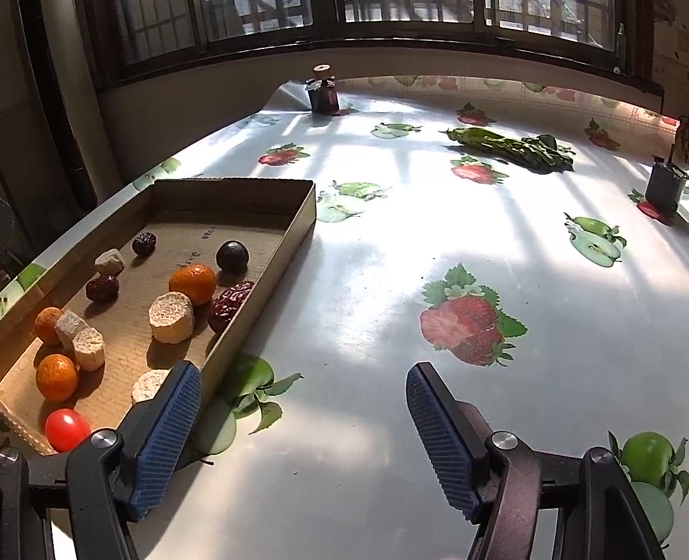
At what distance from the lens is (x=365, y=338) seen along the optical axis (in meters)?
0.23

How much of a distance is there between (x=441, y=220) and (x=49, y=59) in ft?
6.29

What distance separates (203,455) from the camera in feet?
0.55

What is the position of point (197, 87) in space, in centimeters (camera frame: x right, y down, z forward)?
(-65.0, -88.0, 138.3)

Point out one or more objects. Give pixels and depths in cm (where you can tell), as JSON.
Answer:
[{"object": "dark jar", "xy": [321, 96], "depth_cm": 64.4}, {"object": "wrinkled date", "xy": [230, 306]}, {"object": "small dark box", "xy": [668, 187]}]

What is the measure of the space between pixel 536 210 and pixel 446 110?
0.38 metres

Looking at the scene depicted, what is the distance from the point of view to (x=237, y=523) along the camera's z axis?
0.457 feet

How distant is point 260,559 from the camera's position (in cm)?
12.6

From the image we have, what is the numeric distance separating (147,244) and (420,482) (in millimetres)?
301

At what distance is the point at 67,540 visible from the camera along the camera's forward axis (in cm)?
11.1

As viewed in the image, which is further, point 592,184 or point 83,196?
point 83,196

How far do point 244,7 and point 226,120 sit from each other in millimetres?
559

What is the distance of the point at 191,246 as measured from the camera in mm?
315

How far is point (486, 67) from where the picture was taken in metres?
1.05

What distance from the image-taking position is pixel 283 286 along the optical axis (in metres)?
0.27

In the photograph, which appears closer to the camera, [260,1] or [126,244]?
[126,244]

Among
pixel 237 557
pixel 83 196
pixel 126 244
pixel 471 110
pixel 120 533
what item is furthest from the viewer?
pixel 83 196

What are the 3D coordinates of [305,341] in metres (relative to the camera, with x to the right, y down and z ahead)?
(-0.024, 0.040, 0.229)
